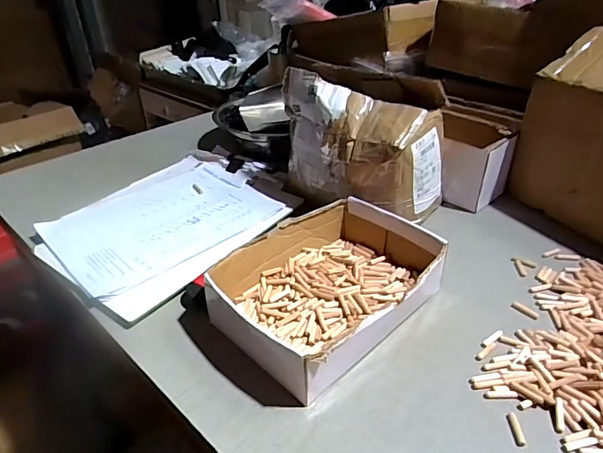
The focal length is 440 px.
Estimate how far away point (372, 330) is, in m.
0.474
